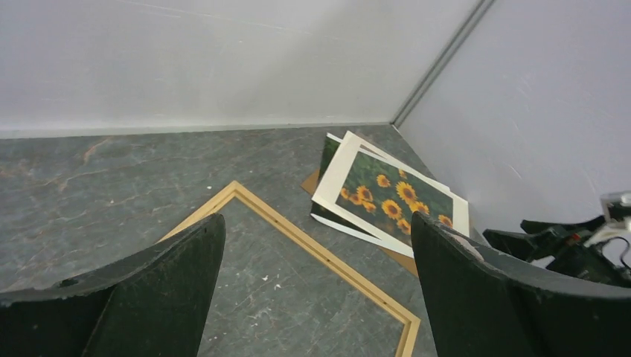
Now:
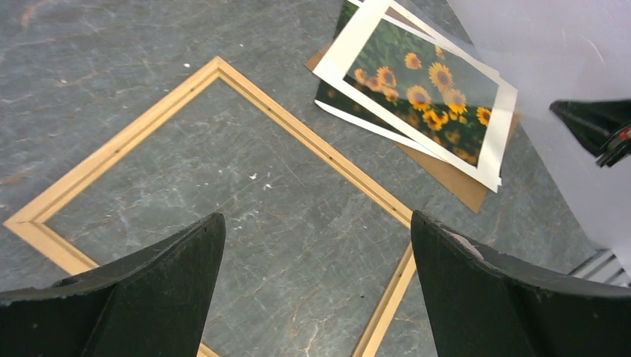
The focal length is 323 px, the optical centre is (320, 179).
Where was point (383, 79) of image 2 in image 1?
[362, 195]
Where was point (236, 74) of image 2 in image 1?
[249, 194]
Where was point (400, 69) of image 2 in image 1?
[374, 187]
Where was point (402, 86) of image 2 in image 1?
[377, 200]
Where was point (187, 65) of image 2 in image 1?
[209, 187]
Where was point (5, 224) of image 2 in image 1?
hidden
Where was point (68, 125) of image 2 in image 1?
[113, 237]
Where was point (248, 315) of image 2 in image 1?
out of view
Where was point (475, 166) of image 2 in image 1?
hidden
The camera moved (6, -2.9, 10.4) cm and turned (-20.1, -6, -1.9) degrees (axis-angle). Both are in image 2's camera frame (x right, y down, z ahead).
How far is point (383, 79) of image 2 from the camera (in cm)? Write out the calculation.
Same point in image 1: (362, 195)
Lens distortion: small
Corrected for the turn = (362, 195) rotated by (20.1, 6, 1.9) degrees = (401, 80)
Parallax in x = 401 − 383 = 18 px
Pixels from centre = 401 − 320 = 81 px
Depth = (focal length × move right − pixels from centre × move ahead) ÷ parallax = (323 × 6 − 81 × 10.4) ÷ 18 = (1938 − 842.4) ÷ 18 = 1095.6 ÷ 18 = 60.9 cm
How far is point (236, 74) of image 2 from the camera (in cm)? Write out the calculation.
Same point in image 1: (249, 194)
Lens distortion: small
Corrected for the turn = (249, 194) rotated by (20.1, 6, 1.9) degrees = (283, 76)
Parallax in x = 283 − 236 = 47 px
Pixels from centre = 283 − 320 = -37 px
Depth = (focal length × move right − pixels from centre × move ahead) ÷ parallax = (323 × 6 − (-37) × 10.4) ÷ 47 = (1938 − (-384.8)) ÷ 47 = 2322.8 ÷ 47 = 49.4 cm
